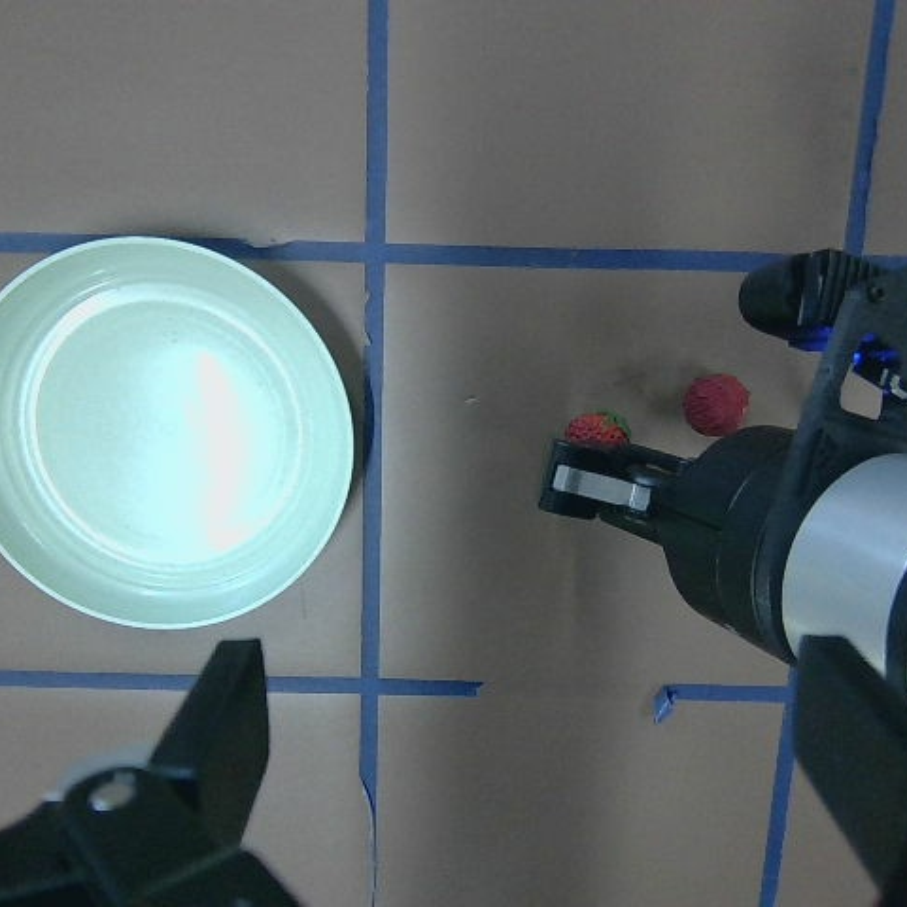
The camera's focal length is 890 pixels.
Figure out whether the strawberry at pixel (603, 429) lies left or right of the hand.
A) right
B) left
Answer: A
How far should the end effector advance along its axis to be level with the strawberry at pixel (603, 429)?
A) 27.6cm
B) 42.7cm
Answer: A
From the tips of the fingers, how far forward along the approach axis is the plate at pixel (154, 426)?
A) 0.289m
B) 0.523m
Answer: A
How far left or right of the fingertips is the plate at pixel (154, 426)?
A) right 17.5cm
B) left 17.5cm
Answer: B
